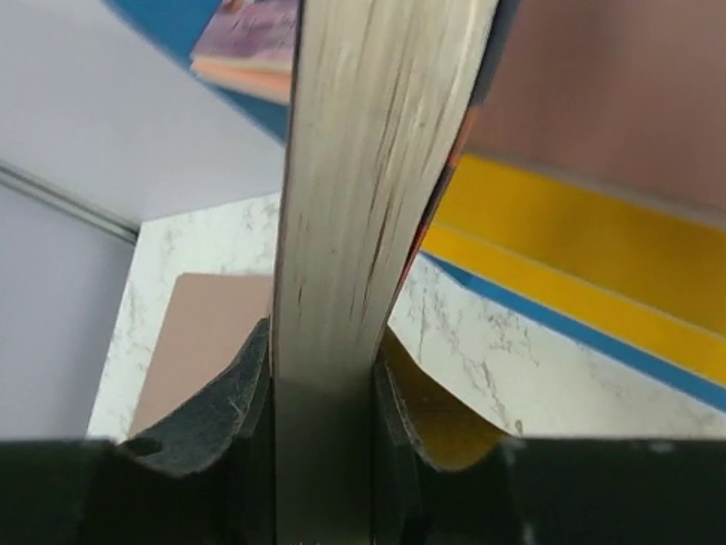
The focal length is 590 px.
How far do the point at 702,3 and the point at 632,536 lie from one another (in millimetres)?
180

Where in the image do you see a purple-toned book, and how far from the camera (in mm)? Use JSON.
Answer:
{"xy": [256, 26], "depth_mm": 282}

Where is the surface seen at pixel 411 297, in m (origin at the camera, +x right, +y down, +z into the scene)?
(0.055, 0.029, 0.680)

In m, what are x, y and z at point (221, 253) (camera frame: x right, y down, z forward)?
(-0.218, -0.030, 0.891)

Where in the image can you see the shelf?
(607, 235)

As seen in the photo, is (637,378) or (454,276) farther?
(454,276)

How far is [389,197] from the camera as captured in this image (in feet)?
0.310

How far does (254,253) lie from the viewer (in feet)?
2.792

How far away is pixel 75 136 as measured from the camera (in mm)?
776

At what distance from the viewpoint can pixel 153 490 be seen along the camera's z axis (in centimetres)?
4.4

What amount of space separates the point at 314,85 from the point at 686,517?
0.069 meters

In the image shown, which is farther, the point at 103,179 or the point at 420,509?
the point at 103,179

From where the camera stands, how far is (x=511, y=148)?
176 millimetres

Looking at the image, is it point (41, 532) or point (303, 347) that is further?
point (303, 347)

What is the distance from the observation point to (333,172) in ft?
0.296

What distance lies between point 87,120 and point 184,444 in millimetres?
773

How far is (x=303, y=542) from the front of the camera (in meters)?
0.118

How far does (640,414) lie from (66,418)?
2.829 feet

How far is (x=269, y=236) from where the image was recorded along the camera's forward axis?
846mm

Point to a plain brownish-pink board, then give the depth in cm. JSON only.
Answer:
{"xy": [196, 341], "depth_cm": 83.8}
